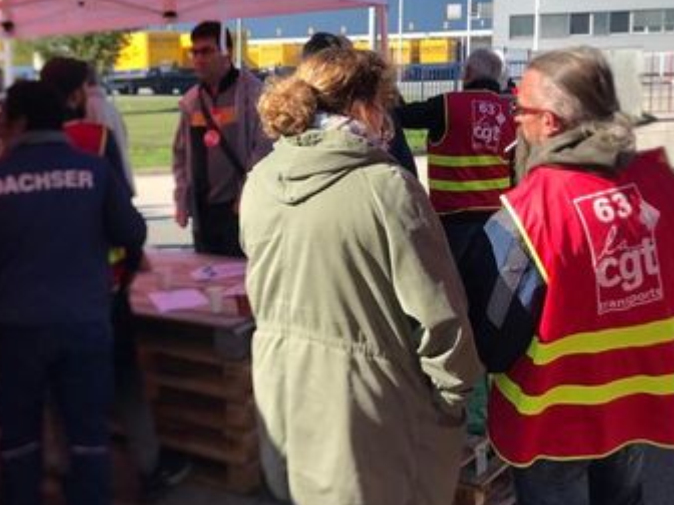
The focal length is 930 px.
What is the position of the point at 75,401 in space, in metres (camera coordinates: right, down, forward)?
(-0.89, 0.51, 3.10)

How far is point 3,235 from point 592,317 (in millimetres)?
1803

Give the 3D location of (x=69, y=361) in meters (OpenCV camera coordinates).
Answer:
(-0.90, 0.37, 3.06)

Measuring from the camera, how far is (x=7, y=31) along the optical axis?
23.0 ft

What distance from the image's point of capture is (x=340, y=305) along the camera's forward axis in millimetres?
2150

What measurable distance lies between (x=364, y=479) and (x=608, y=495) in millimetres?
739

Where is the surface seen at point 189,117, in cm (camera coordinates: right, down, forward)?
(-86, -79, 531)

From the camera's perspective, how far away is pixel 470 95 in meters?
5.46

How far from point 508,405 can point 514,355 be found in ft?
0.53

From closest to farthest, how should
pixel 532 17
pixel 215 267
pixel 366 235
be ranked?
pixel 366 235 < pixel 215 267 < pixel 532 17

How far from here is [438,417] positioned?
225cm

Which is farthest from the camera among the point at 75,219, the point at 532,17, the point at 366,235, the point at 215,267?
the point at 532,17

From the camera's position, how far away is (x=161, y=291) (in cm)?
422

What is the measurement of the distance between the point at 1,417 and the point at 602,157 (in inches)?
82.1

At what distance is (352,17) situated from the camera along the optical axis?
56.6m

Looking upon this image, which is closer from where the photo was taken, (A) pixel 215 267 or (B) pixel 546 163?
(B) pixel 546 163

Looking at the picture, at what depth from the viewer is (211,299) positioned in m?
3.89

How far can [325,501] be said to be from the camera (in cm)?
223

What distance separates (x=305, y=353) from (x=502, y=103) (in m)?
3.70

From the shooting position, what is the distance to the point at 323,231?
2.13m

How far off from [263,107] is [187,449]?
213 cm

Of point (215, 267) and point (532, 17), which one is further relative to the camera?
point (532, 17)

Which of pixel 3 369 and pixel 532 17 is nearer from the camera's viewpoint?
pixel 3 369
